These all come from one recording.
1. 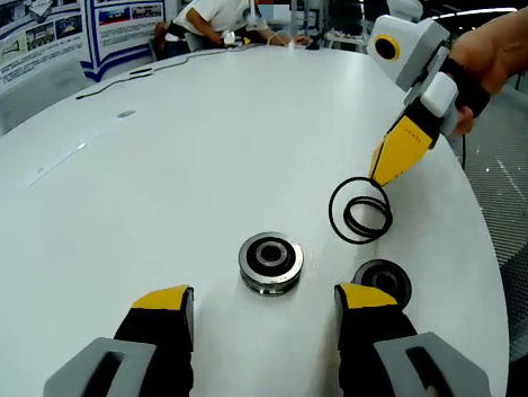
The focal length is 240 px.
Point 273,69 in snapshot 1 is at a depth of 678 mm.
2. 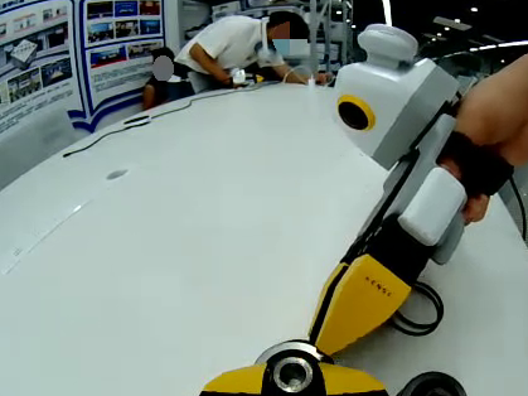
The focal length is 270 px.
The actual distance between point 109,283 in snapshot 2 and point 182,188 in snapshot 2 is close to 163 mm.
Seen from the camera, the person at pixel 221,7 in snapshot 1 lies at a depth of 1115 mm.
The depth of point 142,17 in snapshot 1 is 1682 mm.
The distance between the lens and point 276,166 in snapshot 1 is 257 mm.
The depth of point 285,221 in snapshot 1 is 198 mm.
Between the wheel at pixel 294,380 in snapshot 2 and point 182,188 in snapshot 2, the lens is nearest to the wheel at pixel 294,380 in snapshot 2.
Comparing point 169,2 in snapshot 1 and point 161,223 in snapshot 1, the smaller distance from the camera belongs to point 161,223 in snapshot 1.
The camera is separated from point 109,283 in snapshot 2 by 195 mm.
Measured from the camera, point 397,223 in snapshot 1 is 191 mm away.
